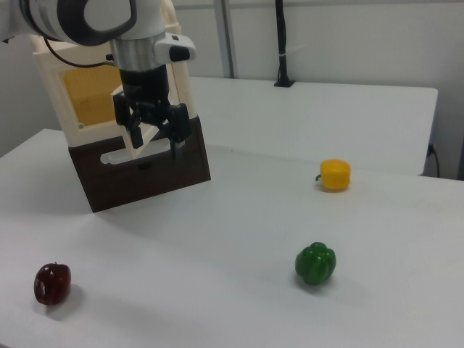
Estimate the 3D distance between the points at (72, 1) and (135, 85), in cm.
17.2
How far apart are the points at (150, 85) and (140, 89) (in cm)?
1.8
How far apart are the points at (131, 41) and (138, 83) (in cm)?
6.8
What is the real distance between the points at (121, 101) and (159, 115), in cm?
8.7
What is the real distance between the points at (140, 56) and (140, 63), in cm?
1.1
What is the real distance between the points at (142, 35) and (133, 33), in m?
0.013
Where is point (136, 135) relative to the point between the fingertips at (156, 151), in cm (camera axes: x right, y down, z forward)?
-3.9, -3.0, 0.6
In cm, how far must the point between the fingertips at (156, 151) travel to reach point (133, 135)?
5.2
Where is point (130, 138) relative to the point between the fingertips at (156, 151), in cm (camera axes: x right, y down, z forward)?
-5.0, -2.6, 0.9
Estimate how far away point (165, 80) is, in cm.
72.7
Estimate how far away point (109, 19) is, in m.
0.591
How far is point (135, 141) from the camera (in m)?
0.818
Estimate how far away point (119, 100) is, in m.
0.778
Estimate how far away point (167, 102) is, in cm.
74.4
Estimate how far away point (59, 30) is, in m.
0.590
